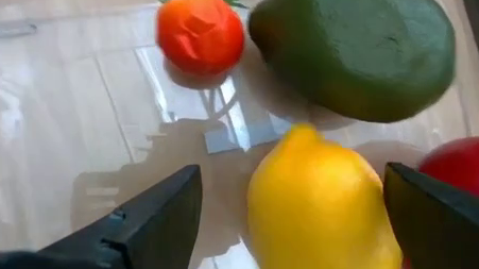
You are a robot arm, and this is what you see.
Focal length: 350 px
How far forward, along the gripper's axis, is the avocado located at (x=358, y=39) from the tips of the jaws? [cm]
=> About 2 cm along the axis.
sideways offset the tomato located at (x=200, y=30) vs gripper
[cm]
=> Probably 3 cm to the left.
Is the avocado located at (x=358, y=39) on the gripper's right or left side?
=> Right, I think.
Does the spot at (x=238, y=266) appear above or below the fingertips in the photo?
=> In the photo, the spot at (x=238, y=266) is below the fingertips.
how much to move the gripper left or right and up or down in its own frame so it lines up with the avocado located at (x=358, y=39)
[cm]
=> Go 2 cm to the right and 4 cm up.
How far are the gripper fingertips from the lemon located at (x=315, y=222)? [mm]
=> The gap is 14 mm.
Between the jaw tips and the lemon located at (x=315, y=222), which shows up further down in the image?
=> The lemon located at (x=315, y=222) is further down in the image.
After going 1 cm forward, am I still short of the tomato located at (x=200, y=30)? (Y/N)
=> Y
